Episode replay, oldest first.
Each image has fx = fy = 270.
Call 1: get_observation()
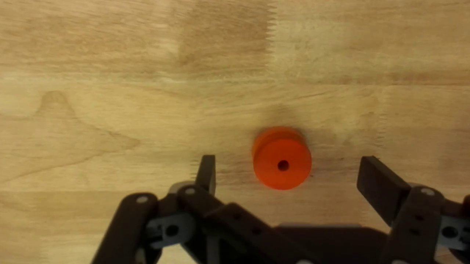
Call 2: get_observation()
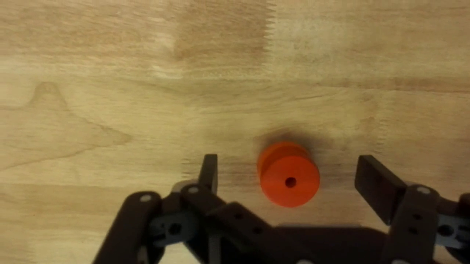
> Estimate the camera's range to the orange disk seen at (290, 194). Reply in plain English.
The orange disk seen at (290, 194) sits about 16.5 cm away.
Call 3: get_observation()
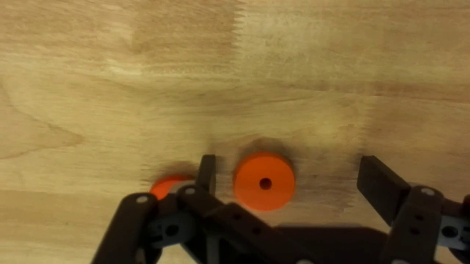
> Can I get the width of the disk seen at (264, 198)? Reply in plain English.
It's about 3.6 cm across.
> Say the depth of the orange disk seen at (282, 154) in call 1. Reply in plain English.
About 16.7 cm.
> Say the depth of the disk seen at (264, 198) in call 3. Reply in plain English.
Depth: 15.8 cm.
